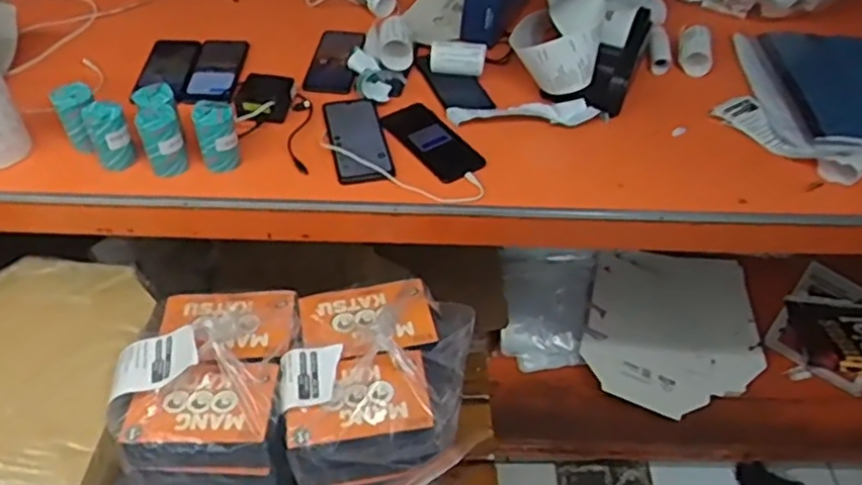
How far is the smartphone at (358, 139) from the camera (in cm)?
98.3
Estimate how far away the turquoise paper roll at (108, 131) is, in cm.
92.8
